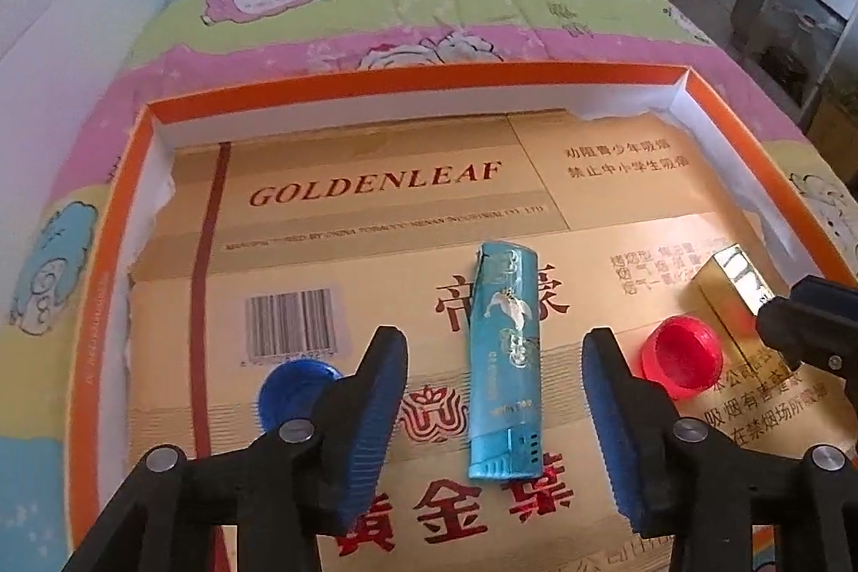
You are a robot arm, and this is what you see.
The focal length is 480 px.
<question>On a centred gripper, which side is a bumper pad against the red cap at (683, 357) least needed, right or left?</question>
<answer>Left</answer>
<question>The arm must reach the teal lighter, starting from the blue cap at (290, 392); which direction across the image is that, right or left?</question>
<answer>Right</answer>
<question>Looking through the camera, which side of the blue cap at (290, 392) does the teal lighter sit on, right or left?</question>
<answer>Right</answer>
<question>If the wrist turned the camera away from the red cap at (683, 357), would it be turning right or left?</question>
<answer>Left</answer>
